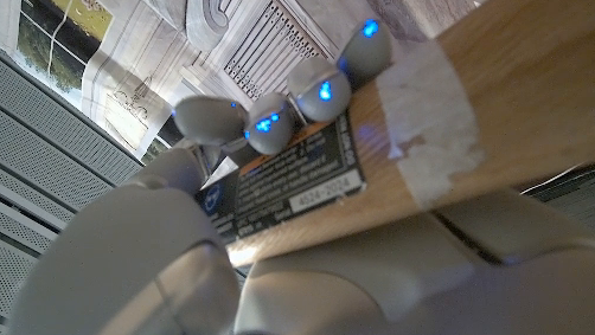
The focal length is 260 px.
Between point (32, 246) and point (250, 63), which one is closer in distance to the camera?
point (250, 63)

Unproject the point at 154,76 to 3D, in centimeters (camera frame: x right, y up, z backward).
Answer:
(-33.0, 19.4, -58.7)

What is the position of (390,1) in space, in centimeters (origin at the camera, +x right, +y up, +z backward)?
(16.4, 27.1, -46.4)

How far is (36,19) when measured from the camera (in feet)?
1.696

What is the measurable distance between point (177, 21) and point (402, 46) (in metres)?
0.457

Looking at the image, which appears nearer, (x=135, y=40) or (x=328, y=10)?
(x=328, y=10)

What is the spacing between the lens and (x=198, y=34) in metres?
0.535

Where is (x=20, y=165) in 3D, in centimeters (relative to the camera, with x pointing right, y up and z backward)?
(-117.9, 1.0, -107.5)

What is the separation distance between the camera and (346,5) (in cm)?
46.1

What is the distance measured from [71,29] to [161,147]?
0.289m

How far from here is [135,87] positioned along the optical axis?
0.591 meters

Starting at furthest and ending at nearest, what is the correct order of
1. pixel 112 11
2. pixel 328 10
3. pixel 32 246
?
pixel 32 246
pixel 112 11
pixel 328 10

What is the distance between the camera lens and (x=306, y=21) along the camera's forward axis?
47.4 centimetres

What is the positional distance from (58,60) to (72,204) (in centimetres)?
84.6

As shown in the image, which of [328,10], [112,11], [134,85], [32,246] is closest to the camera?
[328,10]

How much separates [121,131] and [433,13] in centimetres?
75.7

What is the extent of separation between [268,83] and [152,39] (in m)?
0.266

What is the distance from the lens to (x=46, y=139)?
1175mm

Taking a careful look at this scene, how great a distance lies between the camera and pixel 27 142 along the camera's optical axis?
1.118m

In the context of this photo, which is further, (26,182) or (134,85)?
(26,182)

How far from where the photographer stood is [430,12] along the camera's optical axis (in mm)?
480

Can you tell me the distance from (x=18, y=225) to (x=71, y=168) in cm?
28.8

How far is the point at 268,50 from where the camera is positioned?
1.708ft
